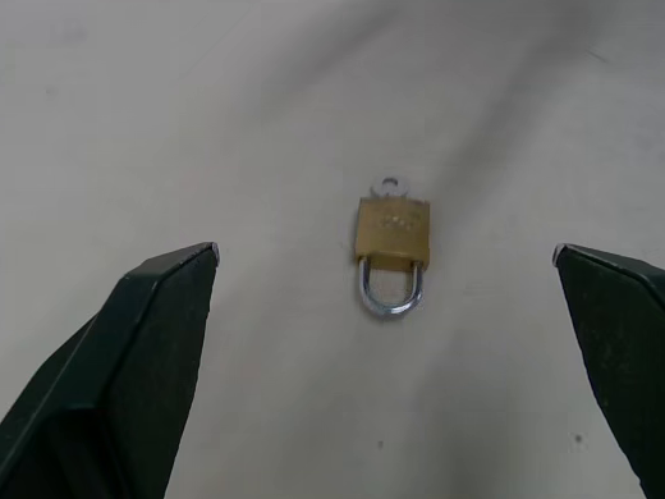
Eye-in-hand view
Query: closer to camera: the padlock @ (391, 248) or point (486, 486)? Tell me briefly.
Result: Point (486, 486), I think.
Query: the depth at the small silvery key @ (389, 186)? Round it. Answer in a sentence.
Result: It's about 17 cm away.
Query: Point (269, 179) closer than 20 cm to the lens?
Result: yes
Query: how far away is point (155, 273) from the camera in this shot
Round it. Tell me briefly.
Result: 8 cm from the camera.
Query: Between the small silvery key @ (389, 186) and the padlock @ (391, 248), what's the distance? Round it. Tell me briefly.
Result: approx 3 cm
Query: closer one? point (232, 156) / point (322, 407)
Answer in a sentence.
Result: Point (322, 407) is closest.
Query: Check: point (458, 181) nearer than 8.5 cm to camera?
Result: no
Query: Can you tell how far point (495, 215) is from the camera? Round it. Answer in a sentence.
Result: It's roughly 16 cm from the lens.
